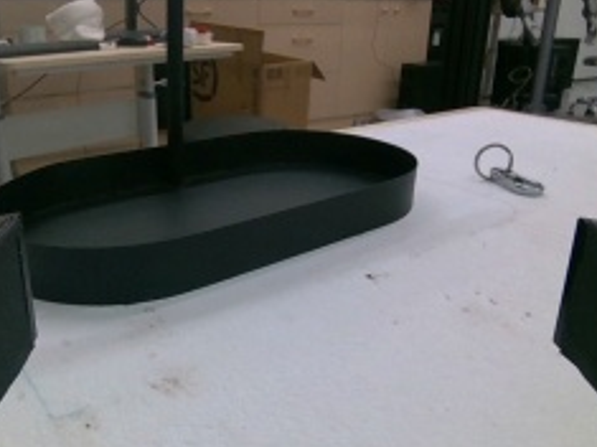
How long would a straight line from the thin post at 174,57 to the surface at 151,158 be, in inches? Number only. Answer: 3.0
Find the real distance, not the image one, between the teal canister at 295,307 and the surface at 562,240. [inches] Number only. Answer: not in the image
